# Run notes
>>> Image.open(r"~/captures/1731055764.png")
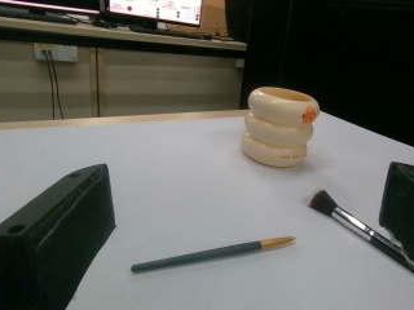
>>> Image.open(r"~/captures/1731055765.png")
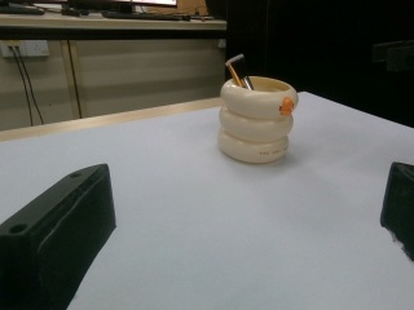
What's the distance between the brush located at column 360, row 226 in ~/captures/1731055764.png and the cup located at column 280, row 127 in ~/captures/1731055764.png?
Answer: 6.2 in
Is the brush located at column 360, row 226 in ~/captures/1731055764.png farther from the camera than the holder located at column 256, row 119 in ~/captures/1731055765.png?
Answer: no
